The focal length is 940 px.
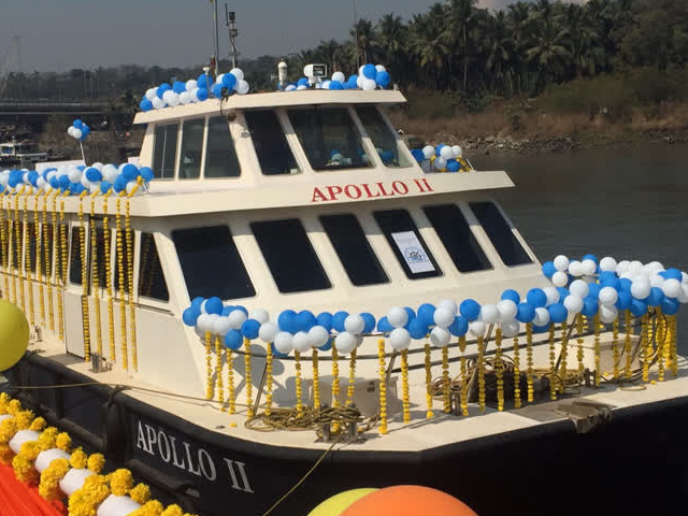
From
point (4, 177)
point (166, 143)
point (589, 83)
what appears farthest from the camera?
point (589, 83)

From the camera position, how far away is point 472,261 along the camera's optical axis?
852cm

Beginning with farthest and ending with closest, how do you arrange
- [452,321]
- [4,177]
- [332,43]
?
[332,43] → [4,177] → [452,321]

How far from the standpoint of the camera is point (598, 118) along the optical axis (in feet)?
187

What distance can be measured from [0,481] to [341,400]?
2.34 metres

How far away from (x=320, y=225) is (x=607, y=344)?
257 centimetres

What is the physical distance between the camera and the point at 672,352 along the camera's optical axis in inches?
286

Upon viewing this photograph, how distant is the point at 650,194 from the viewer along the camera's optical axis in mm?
33970

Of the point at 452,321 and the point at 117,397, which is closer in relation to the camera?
the point at 452,321

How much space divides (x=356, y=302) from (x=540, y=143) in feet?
166

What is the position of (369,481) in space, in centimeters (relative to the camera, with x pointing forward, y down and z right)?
(588, 140, 16)

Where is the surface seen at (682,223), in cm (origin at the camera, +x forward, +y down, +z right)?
(2710, -100, 971)

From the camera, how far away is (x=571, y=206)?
105 feet

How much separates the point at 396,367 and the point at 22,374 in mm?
4230

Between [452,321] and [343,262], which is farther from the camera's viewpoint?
[343,262]

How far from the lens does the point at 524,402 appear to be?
674 cm

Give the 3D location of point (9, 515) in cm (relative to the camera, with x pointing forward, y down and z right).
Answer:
(604, 167, -218)

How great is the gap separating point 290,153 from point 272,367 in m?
2.35

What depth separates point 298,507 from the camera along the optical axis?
609 centimetres

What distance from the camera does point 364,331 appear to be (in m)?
6.31

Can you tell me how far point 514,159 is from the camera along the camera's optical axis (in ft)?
175

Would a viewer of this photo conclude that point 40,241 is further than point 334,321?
Yes

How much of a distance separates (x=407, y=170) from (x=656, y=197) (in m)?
26.4
